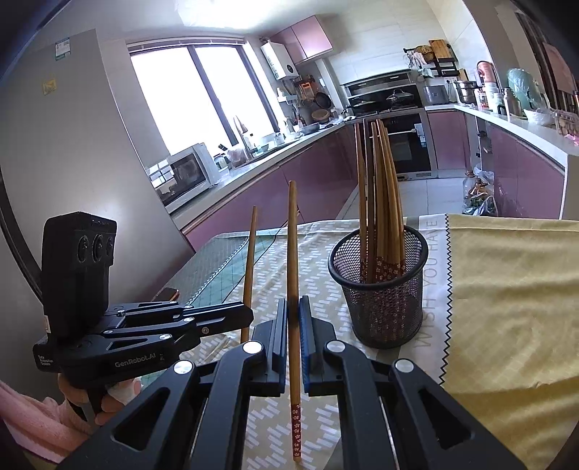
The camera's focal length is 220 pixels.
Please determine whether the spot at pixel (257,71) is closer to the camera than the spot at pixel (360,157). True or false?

False.

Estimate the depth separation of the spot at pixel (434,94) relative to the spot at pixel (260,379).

141.4 centimeters.

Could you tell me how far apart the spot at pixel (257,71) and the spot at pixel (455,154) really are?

234.4 centimeters.

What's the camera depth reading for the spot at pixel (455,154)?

167.5 centimeters.

